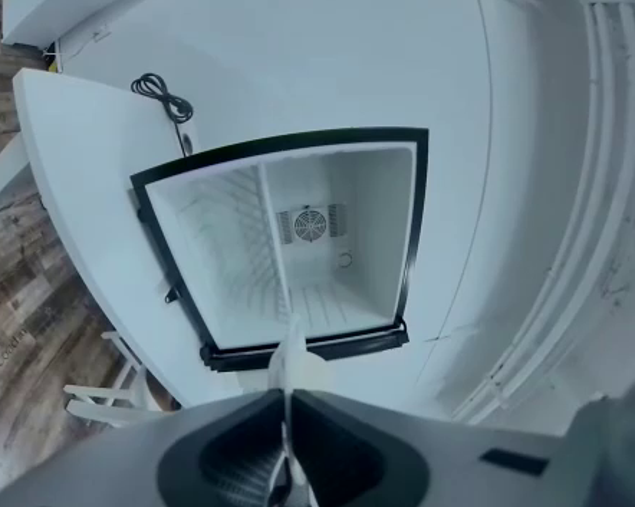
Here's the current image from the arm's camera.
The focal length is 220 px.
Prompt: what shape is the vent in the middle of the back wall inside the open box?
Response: round

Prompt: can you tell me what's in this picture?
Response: a gripper is in front of an open, empty mini fridge with a white interior and dark edges, sitting on a white surface with a coiled black cord nearby.

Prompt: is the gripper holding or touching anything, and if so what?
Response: something thin and whitish, maybe translucent

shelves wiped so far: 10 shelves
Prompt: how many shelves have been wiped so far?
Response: 10 shelves have been wiped so far.

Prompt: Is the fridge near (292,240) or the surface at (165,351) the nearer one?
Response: surface at (165,351)

